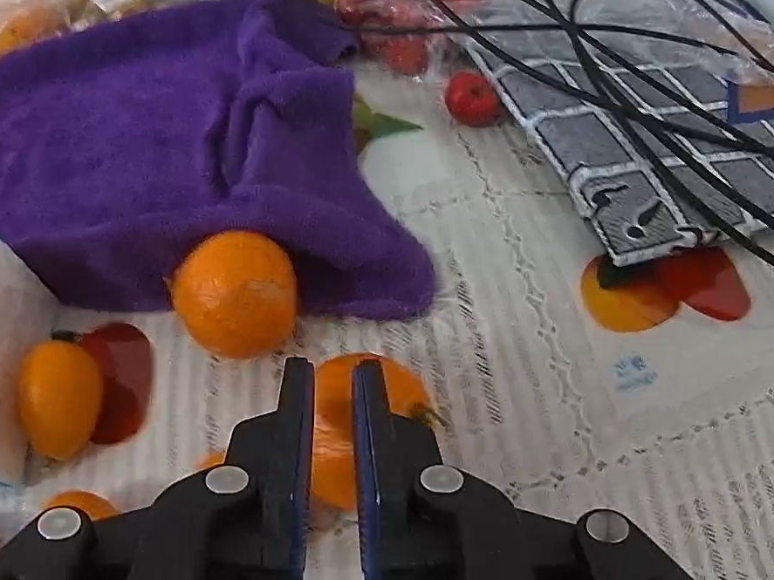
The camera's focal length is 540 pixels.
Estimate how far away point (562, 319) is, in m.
0.180
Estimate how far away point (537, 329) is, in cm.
18.0
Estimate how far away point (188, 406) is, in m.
0.180
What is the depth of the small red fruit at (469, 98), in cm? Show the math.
Real span ≈ 3.3 cm
Endpoints: (448, 77), (495, 124)
Span in pixels = √((495 − 448)² + (124 − 77)²) = 66 px
Distance from the camera = focal length × real span / span in pixels = 540 × 3.3 / 66 = 27.0 cm
